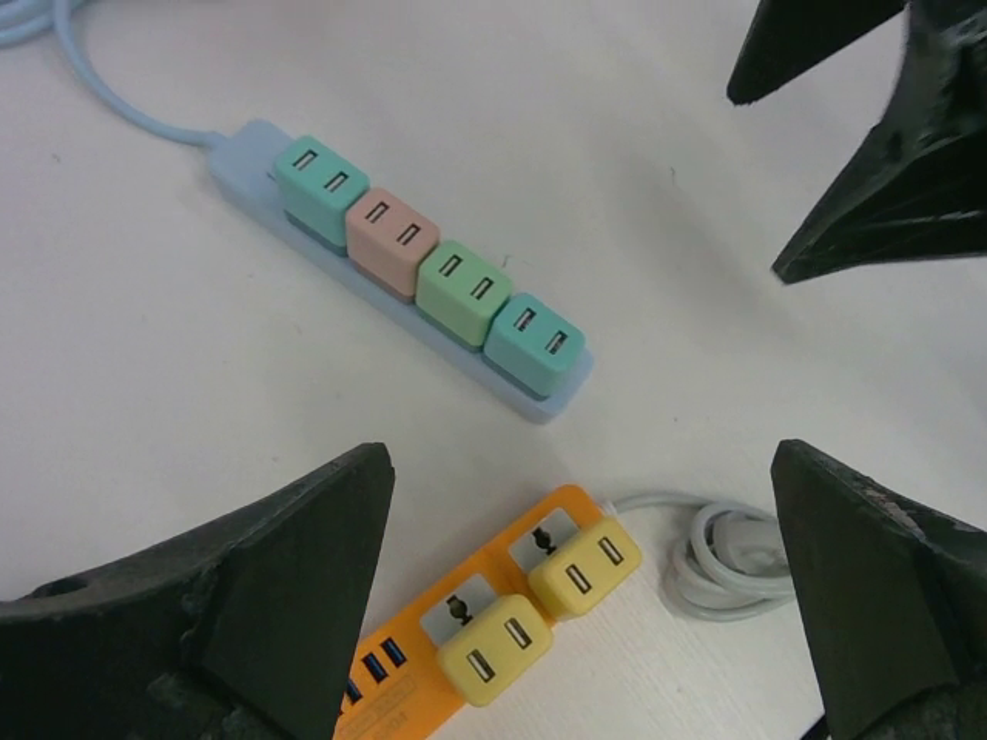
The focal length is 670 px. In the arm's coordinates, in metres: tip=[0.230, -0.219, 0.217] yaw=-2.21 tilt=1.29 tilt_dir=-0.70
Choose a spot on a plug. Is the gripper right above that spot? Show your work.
Plug: pixel (500, 643)
Where the gripper would land: (499, 559)
Error right in the image: about -0.003 m
Error up in the image: about -0.037 m
Image right, in the arm's axes = (cos(yaw), sin(yaw)) = (cos(-2.21), sin(-2.21)) = (-0.597, -0.803)
Image up, in the arm's axes = (-sin(yaw), cos(yaw)) = (0.803, -0.597)
Move = error right * image right + error up * image up = -0.003 * (-0.597, -0.803) + (-0.037) * (0.803, -0.597) = (-0.028, 0.024) m
Goal = tip + move = (0.230, -0.219) + (-0.028, 0.024) = (0.202, -0.195) m
Distance to move = sqrt((-0.028)^2 + 0.024^2) = 0.037 m
Lined up (within 0.02 m)? 0.037 >= 0.02, so no
